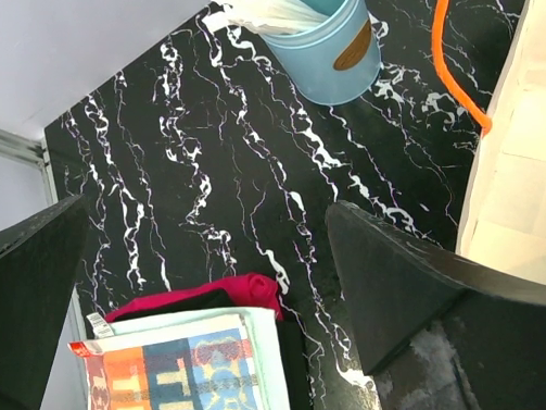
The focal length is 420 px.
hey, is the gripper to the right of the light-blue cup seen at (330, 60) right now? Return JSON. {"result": false}
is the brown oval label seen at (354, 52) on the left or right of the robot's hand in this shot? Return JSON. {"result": "right"}
